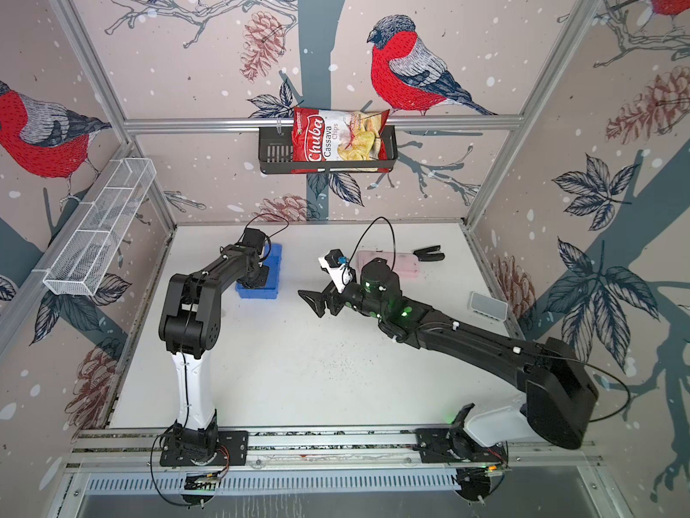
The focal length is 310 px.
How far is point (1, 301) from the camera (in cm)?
59.0
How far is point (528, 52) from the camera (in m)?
0.83
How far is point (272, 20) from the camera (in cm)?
78.0
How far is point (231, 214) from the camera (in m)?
1.24
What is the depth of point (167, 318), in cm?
56.3
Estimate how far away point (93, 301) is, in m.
0.84
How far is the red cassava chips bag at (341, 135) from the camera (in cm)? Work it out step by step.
Edge pixels: (341, 109), (341, 161)
Actual size ≈ 13.7 cm
Apparent size = 161 - 109 = 52 px
Depth = focal length · actual size / apparent size = 310 · 13.7 / 52 = 81.7 cm
